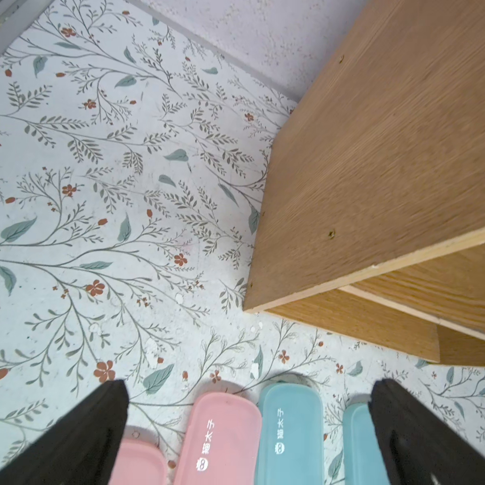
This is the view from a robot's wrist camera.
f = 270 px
**The teal case near (x=289, y=462) relative to the end effector axis, up/down, as seen from the wrist camera? In centimeters, please. No need to be exact.**
Down by 22 cm.

**Teleop check — nudging the hand 4.4 cm forward, would it still be short of the teal case near (x=289, y=462)?**
Yes.

**After going 10 cm forward, am I still short of the pink case near (x=220, y=448)?**
No.

**For the fingers to point straight at the pink case near (x=220, y=448), how much horizontal and vertical travel is needed? In centimeters, please. No need to be exact.**
Left by 3 cm; down by 19 cm.

**What's the sideways correction so the jaws line up with the teal case near (x=289, y=462)? In centimeters, please. No need to be exact.**
Right by 3 cm.

